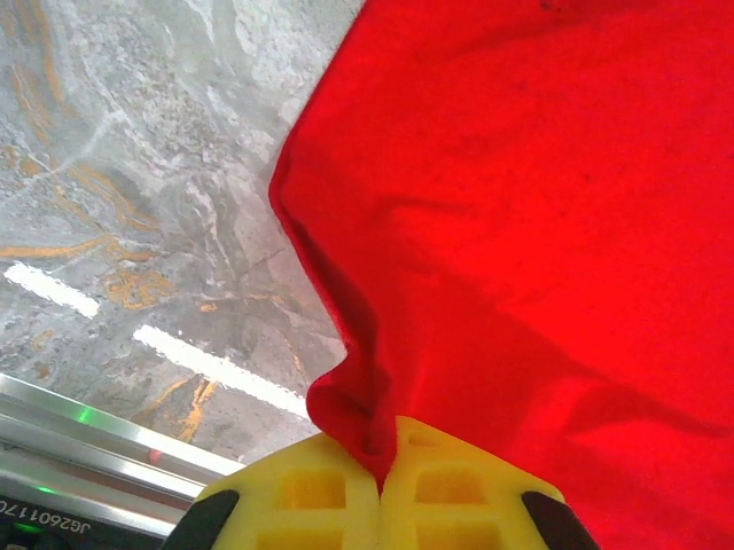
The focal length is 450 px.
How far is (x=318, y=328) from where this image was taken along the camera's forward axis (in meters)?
0.204

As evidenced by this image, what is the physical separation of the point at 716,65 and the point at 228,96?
24.4cm

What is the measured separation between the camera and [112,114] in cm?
15.7

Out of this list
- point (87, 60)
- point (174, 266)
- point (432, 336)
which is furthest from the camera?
point (432, 336)

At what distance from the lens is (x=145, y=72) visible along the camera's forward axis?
0.157 metres

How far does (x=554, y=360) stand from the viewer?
243mm

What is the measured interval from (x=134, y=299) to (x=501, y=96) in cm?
17.7

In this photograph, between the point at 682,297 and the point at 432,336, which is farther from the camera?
the point at 682,297

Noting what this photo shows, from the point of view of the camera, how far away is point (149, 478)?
0.647ft

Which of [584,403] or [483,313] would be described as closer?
[483,313]

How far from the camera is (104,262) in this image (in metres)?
0.169

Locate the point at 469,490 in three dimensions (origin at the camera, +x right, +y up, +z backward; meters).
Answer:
(0.015, -0.033, -0.069)

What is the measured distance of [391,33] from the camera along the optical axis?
0.591 feet

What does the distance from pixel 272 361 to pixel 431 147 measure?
0.118 meters

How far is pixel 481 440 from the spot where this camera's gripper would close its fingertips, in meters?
0.168

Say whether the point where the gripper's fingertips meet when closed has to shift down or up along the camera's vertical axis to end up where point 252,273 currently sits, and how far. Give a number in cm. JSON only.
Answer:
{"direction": "up", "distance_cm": 3.6}

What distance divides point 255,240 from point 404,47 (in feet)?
0.327

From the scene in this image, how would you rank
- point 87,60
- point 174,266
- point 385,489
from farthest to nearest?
point 174,266, point 87,60, point 385,489

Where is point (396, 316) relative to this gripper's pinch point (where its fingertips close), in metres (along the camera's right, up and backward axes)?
(0.010, 0.016, -0.119)

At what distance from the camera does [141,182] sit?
0.543ft

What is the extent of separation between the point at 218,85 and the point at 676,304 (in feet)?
0.886

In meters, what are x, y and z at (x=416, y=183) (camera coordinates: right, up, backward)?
(0.019, 0.040, -0.198)

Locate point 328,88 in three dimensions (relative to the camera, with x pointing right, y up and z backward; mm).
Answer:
(-18, 74, -179)

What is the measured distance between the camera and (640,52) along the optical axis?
216 millimetres

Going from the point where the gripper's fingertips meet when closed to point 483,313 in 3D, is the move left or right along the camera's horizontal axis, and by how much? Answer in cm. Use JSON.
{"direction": "right", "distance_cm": 5.4}

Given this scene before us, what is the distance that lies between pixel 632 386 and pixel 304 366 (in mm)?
195

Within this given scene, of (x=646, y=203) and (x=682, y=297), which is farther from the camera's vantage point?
(x=682, y=297)
